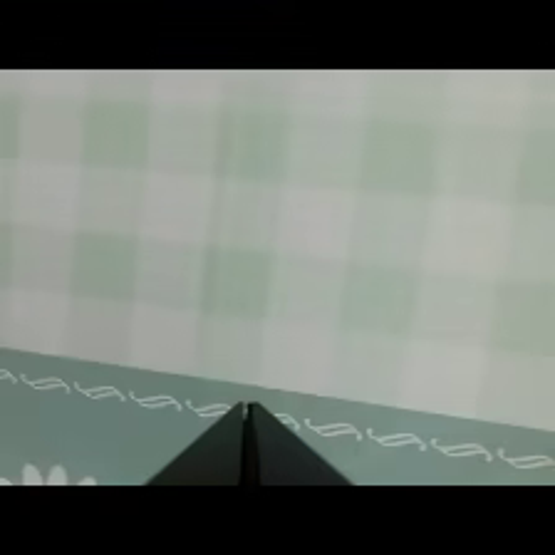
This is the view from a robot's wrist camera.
For this image, determine the depth of the spot at (130,209).
=> around 0.333 metres
What is the distance between the spot at (45,174) and the spot at (370,97), measured point to point?
=> around 0.191 metres
What distance separates the spot at (452,224) from the spot at (533,439)?
=> around 0.129 metres
What's the distance from my viewpoint to the spot at (533,439)?
=> around 0.317 metres
What's the straight distance from the spot at (395,85) over to the spot at (130,209)?
=> around 0.161 metres
Range to the spot at (370,97)?
=> around 0.300 metres
